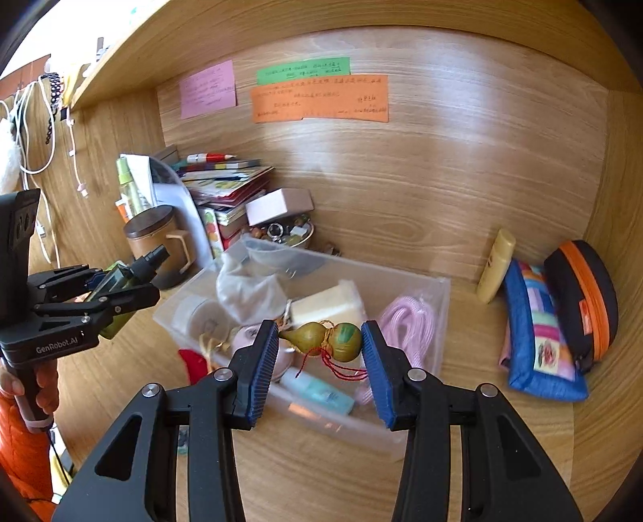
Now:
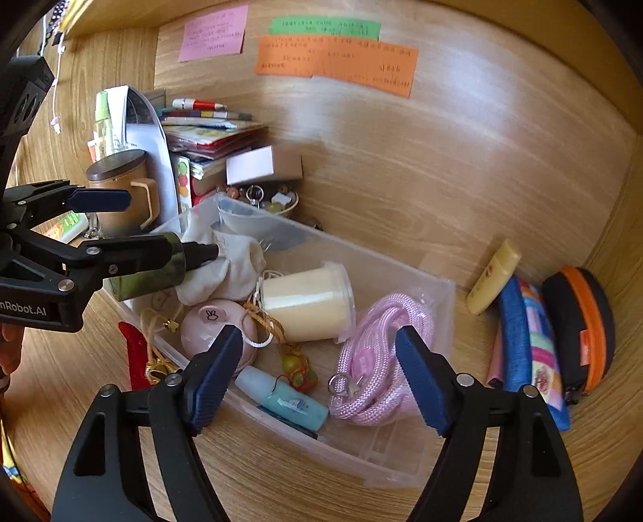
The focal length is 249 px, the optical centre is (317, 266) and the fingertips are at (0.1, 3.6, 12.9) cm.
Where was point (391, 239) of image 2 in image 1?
[398, 248]
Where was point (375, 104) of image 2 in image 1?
[361, 133]
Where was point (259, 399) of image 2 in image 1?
[299, 394]
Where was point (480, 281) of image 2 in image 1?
[485, 271]
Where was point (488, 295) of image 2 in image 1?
[493, 284]
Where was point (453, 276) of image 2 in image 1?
[460, 271]
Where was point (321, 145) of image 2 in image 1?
[323, 178]
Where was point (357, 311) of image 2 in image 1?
[368, 316]
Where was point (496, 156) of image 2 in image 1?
[476, 155]
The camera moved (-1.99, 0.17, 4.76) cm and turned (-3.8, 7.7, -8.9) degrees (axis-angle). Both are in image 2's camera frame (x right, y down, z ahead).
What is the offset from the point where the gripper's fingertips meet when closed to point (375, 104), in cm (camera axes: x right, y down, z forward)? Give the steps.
Same point in image 1: (361, 133)
Lens distortion: too large to triangulate
Depth ≈ 23.5 cm
Right of the camera ≈ 6.7 cm
Down from the camera ≈ -18.6 cm
Offset = (right, down, depth) - fingertips = (6.7, -18.6, 23.5) - (0.1, 3.6, 12.9) = (6.6, -22.2, 10.6) cm
Between the fingers? no
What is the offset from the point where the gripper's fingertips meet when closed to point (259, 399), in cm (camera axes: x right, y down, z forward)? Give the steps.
Same point in image 1: (299, 394)
Lens distortion: significant, but it mostly cancels in the depth
With the camera's turn undone = (299, 394) rotated by (3.8, -7.7, 8.9) degrees = (248, 370)
Parallax in y = 370 - 399 = -29 px
Pixels from centre = 370 - 266 = 104 px
Depth = (focal length × move down - pixels from centre × move ahead) / parallax = (249 × 0.17 - 104 × 4.76) / (-29) = (42.33 - 495.04) / (-29) = -452.71 / (-29) = 15.6 cm
Right of the camera ≈ -4.1 cm
Down from the camera ≈ 9.5 cm
Offset = (right, down, depth) - fingertips = (-4.1, 9.5, 15.6) - (0.1, 3.6, 12.9) = (-4.2, 5.9, 2.7) cm
Between the fingers? no
